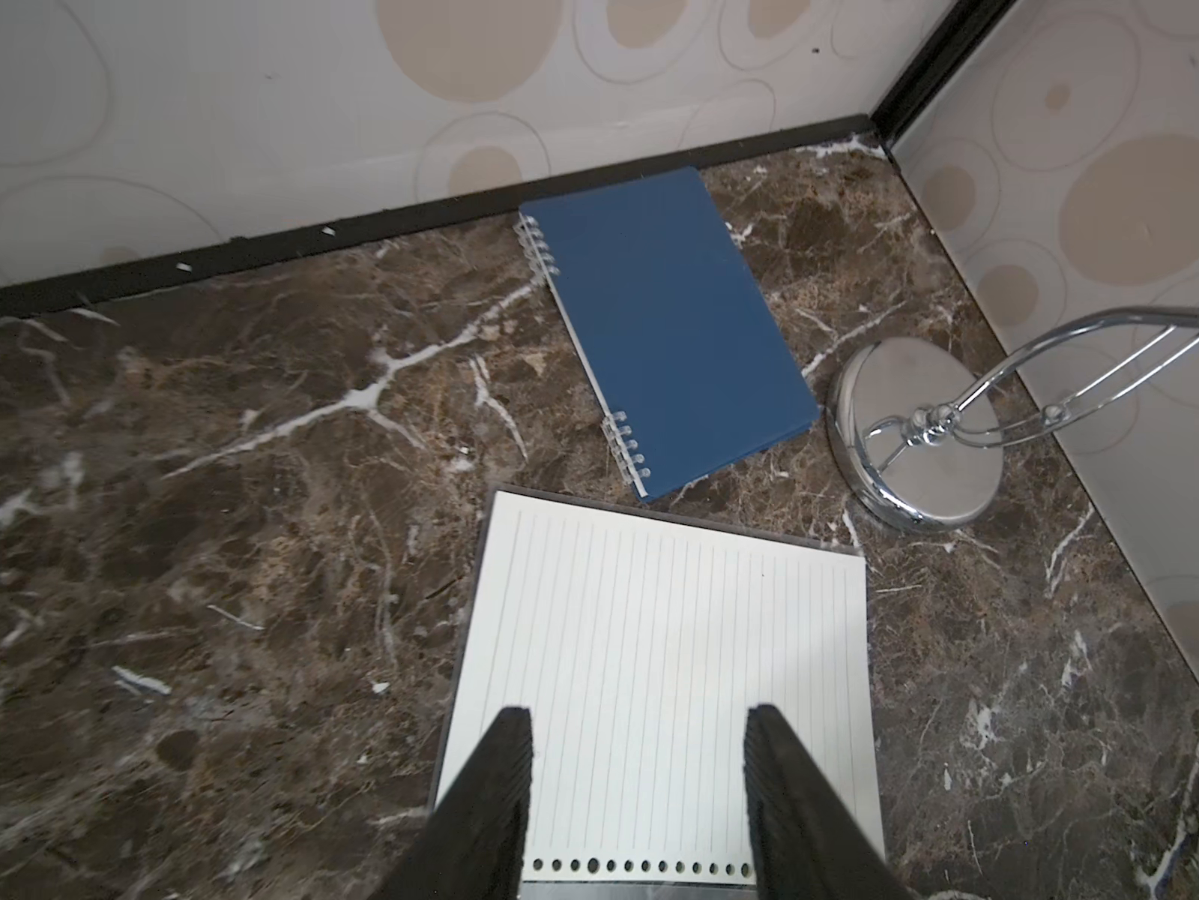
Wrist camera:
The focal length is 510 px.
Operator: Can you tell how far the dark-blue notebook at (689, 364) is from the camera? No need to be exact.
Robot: 35 centimetres
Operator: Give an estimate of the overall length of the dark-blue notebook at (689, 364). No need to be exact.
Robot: 21 centimetres
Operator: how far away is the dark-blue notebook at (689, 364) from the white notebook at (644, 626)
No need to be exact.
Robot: 17 centimetres
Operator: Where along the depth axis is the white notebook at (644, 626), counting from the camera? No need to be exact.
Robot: 30 centimetres
